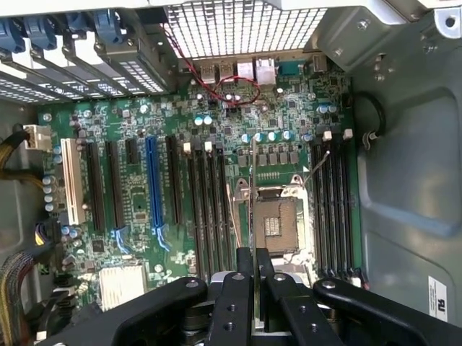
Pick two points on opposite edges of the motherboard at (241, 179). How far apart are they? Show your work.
Physical size ~ 32.0 cm
Edges: (46, 204), (356, 165)
Apparent size = sqrt((356 - 46)**2 + (204 - 165)**2) = 312 px
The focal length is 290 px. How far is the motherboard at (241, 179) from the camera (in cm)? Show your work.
Depth = focal length * physical size / apparent size = 290 * 32.0 / 312 = 29.7 cm
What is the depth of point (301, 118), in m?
0.291
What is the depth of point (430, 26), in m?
0.146
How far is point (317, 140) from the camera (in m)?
0.273
